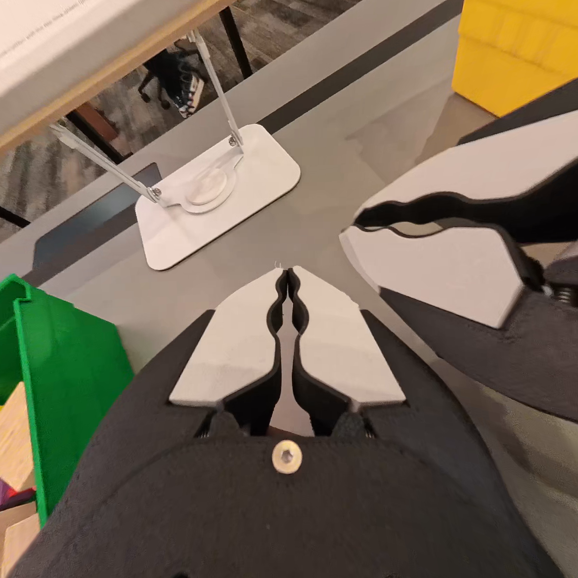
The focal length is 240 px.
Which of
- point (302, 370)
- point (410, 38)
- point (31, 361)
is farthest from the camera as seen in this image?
point (410, 38)

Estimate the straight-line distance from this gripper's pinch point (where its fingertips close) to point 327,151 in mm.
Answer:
229

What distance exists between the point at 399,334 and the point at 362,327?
12.5 centimetres

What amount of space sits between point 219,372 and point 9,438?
212 millimetres

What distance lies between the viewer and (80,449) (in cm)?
14.7

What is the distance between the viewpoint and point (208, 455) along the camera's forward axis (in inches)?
1.94

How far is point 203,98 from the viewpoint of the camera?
1959mm

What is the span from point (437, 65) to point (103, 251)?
51.3cm

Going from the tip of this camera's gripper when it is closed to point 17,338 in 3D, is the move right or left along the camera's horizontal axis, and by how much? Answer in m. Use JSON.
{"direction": "left", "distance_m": 0.260}

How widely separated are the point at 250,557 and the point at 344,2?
300.6cm

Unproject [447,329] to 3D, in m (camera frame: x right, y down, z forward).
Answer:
(0.046, 0.012, 0.070)

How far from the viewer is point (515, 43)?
197mm

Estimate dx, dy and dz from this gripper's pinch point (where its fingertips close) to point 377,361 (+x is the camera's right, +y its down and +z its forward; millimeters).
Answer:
(26, 32, -69)

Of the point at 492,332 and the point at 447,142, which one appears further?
the point at 447,142

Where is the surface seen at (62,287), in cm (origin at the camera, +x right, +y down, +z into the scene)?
(-32.5, -0.2, 34.8)

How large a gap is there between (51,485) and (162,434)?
0.13 m

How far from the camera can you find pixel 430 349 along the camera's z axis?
7.19 inches

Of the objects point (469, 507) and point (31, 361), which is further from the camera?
point (31, 361)

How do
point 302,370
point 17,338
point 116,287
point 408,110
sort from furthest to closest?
point 116,287
point 408,110
point 17,338
point 302,370

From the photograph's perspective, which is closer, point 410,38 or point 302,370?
point 302,370

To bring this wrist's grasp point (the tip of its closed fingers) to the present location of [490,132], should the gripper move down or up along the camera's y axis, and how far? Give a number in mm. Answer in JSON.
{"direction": "up", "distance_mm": 43}

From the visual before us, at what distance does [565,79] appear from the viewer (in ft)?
0.59

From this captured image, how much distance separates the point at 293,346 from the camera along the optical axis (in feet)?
0.72

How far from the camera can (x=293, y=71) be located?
399 millimetres

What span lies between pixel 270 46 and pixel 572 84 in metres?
2.72

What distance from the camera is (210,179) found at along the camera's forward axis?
1.080 ft

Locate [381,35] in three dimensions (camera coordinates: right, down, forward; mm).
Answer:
(139, -382, 365)
